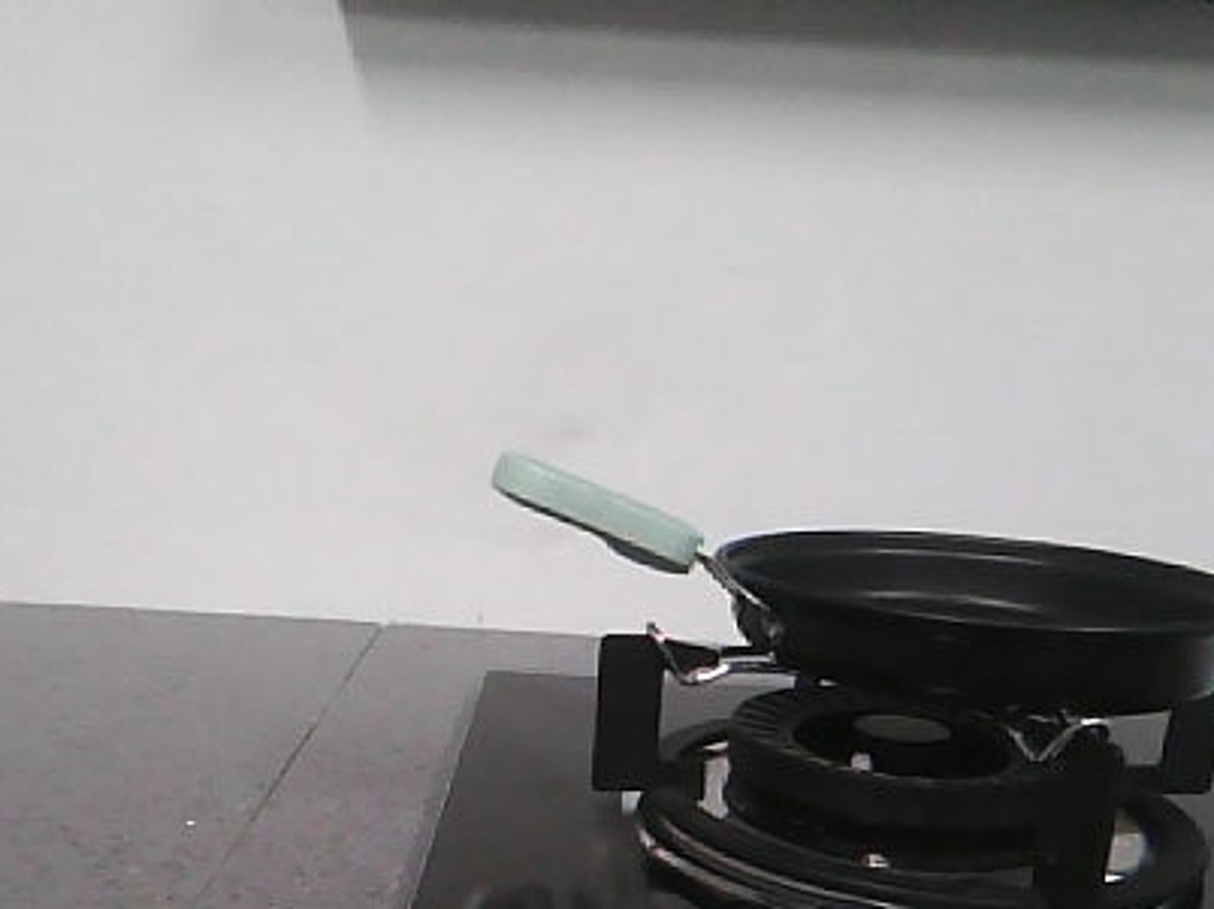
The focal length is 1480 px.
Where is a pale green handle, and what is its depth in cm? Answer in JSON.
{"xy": [638, 529], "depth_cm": 40.8}
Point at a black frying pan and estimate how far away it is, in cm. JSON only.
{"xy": [819, 617], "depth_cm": 40.2}
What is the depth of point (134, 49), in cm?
68.2
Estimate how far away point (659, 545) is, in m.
0.412
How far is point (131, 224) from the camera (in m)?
0.704
